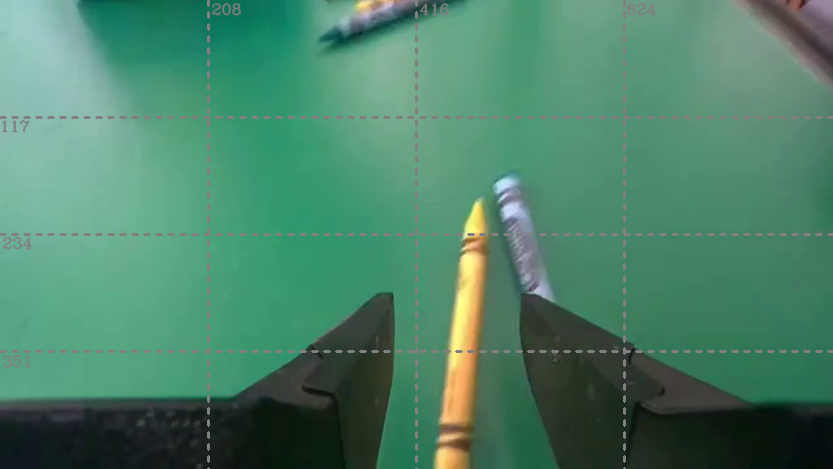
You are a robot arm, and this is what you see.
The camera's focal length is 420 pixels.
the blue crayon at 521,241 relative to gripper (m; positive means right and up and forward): [+0.024, +0.006, +0.038]
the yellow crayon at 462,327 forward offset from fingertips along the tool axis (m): 0.014
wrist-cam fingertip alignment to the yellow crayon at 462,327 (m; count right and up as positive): [+0.003, -0.013]
